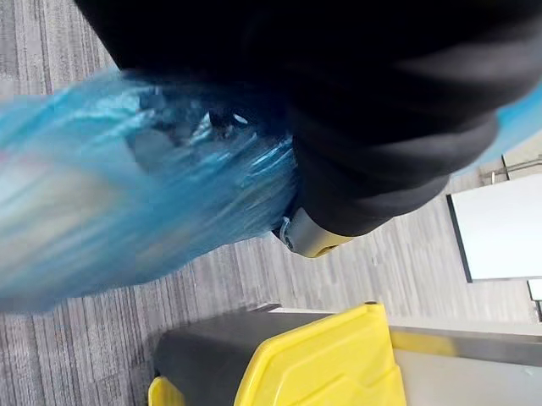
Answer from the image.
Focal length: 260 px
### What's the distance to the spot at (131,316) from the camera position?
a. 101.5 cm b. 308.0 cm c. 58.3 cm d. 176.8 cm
c

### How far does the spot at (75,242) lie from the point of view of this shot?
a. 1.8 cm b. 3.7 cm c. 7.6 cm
c

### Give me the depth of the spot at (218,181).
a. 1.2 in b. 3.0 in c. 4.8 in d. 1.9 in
b

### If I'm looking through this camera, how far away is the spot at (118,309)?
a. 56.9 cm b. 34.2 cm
a

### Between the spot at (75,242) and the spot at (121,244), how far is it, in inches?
0.5 in

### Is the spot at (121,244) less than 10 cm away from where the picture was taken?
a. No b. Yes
b

